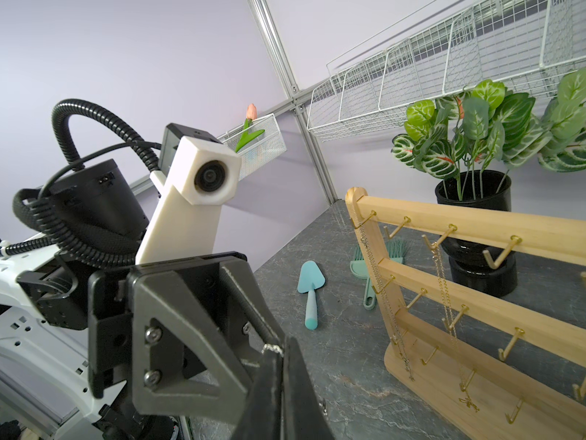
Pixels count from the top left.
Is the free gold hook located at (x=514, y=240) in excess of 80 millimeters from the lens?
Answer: yes
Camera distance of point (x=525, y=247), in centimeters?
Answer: approximately 17 centimeters
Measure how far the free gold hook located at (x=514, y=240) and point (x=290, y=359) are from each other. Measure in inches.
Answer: approximately 7 inches
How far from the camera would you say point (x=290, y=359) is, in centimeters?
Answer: approximately 8 centimeters
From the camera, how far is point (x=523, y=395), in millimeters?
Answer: approximately 255 millimeters
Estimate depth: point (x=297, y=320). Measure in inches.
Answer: approximately 22 inches
